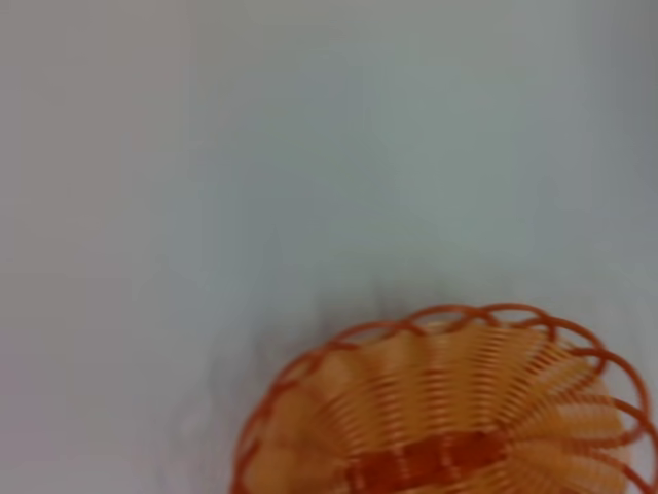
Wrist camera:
Give a pixel on the basket, and its distance along the optical axis in cm.
(x=452, y=413), 24.7 cm
Estimate how far the surface at (x=20, y=261) lies from the surface at (x=324, y=155) in the physical scene.
Somewhere around 13.3 cm.
How far is the surface at (x=173, y=46) from me, looking through this camera?
The depth is 27.6 cm.
